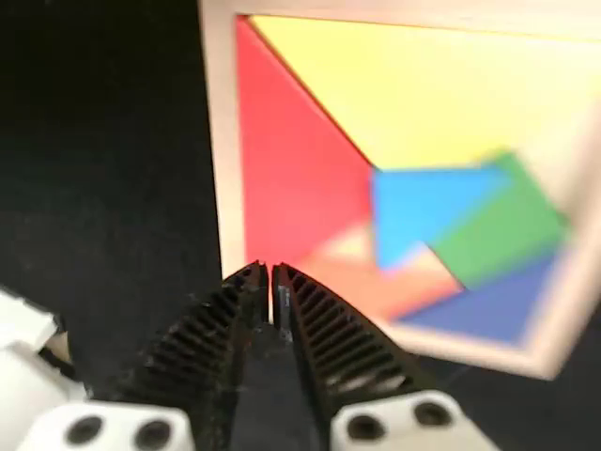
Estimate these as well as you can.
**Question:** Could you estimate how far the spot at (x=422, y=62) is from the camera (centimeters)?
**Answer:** Roughly 11.1 centimeters

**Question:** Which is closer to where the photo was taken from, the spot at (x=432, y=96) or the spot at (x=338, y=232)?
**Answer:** The spot at (x=432, y=96)

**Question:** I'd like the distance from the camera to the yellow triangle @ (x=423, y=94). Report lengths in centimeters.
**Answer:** Roughly 11.5 centimeters

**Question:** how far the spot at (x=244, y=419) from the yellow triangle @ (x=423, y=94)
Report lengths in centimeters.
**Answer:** Roughly 18.7 centimeters

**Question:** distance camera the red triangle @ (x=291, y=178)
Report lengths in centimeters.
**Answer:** Roughly 13.3 centimeters

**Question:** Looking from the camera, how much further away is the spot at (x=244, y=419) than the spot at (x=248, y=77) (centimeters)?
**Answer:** Roughly 10.6 centimeters

